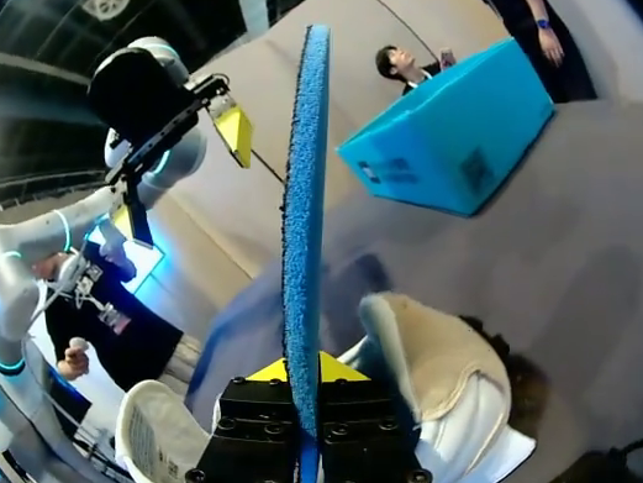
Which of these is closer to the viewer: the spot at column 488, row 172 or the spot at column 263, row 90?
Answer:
Should be the spot at column 488, row 172.
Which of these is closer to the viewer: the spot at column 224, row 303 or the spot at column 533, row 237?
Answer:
Should be the spot at column 533, row 237.
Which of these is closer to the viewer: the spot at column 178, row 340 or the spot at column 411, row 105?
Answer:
Should be the spot at column 411, row 105.
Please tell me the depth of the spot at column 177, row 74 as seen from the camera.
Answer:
Estimated at 22.0 cm.
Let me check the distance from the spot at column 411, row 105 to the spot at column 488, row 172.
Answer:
About 41.2 cm, straight-line.
